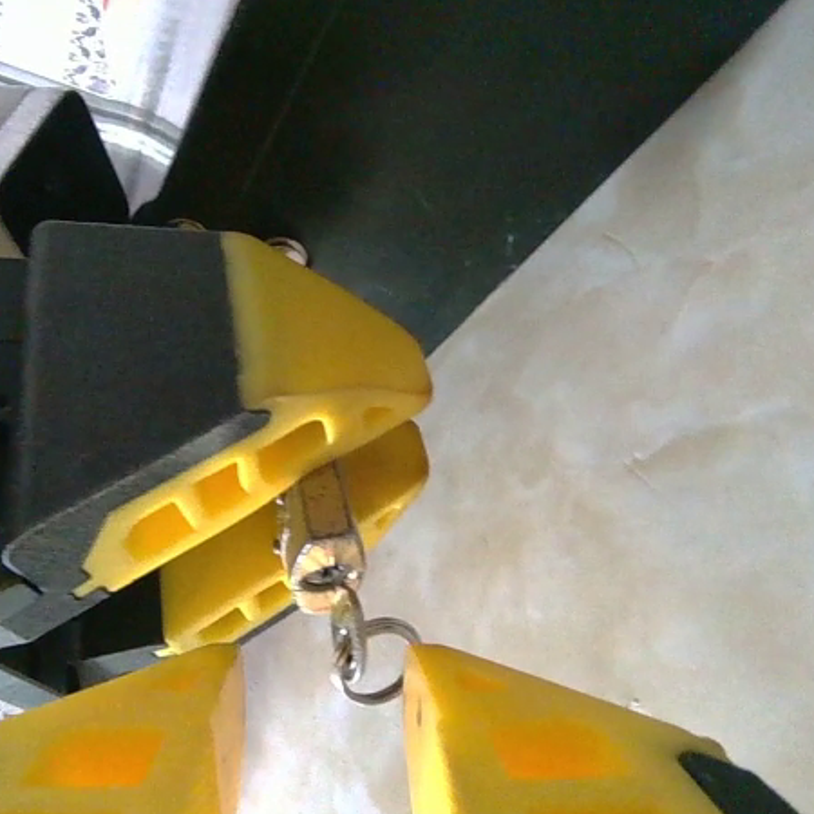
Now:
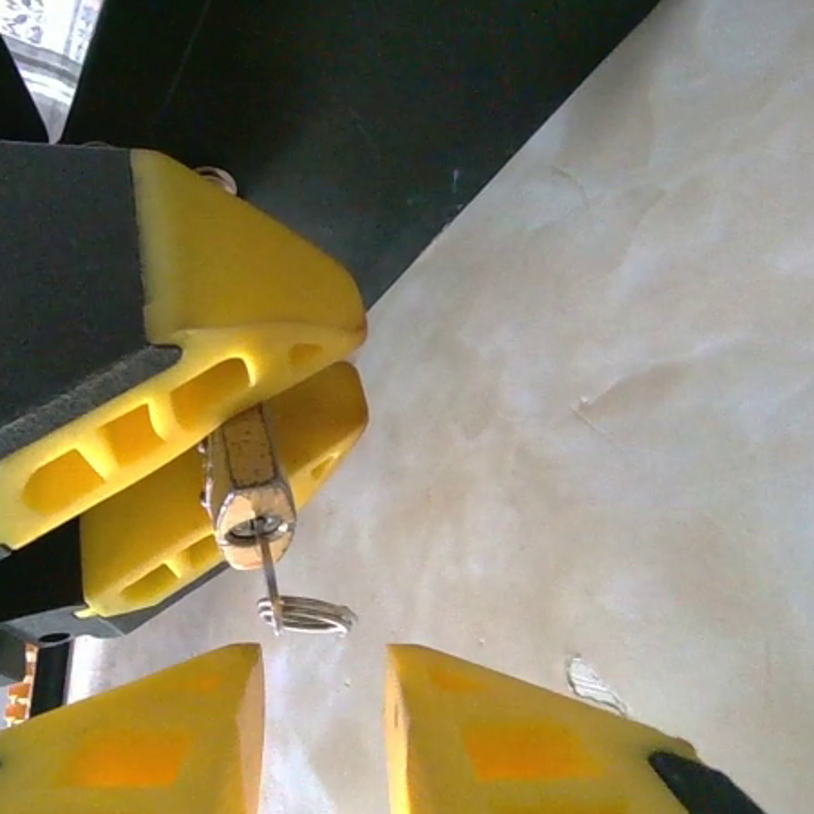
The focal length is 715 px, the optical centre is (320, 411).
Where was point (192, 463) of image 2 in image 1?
[270, 515]
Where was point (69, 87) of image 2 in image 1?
[123, 133]
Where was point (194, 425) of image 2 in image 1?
[275, 480]
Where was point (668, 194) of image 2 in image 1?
[715, 265]
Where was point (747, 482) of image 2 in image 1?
[798, 540]
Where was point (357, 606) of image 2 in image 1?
hidden
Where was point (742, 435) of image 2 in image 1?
[791, 495]
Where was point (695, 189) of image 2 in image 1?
[741, 261]
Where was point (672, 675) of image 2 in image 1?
[728, 722]
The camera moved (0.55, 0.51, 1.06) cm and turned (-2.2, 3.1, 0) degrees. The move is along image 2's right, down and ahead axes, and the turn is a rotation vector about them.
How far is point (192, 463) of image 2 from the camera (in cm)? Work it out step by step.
In image 1: (270, 515)
Lens distortion: small
Corrected for the turn = (270, 515) rotated by (2.2, -3.1, 0) degrees = (231, 488)
Disparity in x = 231 - 192 = 39 px
Pixels from centre = 231 - 320 = -89 px
Depth = (focal length * move right - pixels from centre * move ahead) / disparity = (715 * 0.55 - (-89) * 1.06) / 39 = (393.25 - (-94.34)) / 39 = 487.59 / 39 = 12.5 cm
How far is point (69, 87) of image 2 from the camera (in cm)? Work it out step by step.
In image 1: (123, 133)
Lens distortion: small
Corrected for the turn = (123, 133) rotated by (2.2, -3.1, 0) degrees = (77, 96)
Disparity in y = 96 - 87 = 9 px, too small to triangulate
Depth by eye ~ 76.2 cm
